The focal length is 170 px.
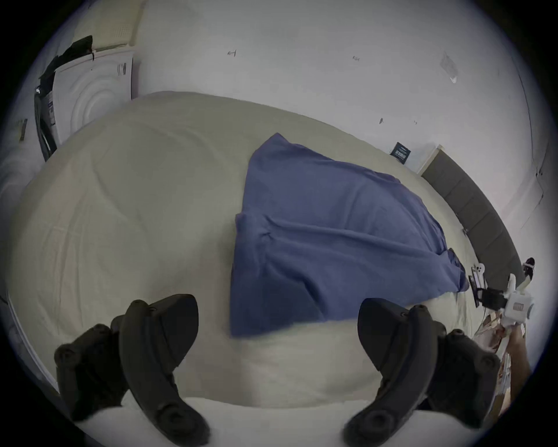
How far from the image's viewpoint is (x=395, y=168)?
699 mm

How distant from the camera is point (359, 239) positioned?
24.4cm

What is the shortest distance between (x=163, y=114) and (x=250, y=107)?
0.40 m

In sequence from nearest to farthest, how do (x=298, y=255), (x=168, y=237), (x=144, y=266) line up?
(x=144, y=266) < (x=168, y=237) < (x=298, y=255)

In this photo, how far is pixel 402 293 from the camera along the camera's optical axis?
0.21 metres

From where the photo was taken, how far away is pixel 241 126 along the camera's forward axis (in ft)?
1.31

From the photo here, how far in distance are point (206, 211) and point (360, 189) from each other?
32.0cm

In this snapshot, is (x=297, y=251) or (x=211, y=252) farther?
(x=297, y=251)

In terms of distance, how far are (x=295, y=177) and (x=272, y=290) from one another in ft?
0.67

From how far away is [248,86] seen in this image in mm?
687

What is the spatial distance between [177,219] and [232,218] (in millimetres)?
68

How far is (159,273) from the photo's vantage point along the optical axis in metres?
0.13

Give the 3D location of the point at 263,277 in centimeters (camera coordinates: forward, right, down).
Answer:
(17.0, -1.7, 5.7)

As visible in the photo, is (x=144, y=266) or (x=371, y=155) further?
(x=371, y=155)

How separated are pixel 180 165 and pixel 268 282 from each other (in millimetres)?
227

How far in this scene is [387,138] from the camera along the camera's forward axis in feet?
2.94

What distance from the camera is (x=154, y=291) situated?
11.9cm

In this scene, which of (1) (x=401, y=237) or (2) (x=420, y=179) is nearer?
(1) (x=401, y=237)

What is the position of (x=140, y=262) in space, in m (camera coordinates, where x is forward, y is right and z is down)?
(0.128, -0.144, 0.039)

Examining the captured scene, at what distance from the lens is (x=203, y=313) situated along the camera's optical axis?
5.00 inches

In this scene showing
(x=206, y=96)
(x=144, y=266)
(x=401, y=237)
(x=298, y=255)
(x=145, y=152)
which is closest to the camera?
(x=144, y=266)

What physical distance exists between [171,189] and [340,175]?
33.3cm

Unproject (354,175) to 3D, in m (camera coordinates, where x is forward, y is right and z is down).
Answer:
(0.375, 0.190, -0.123)
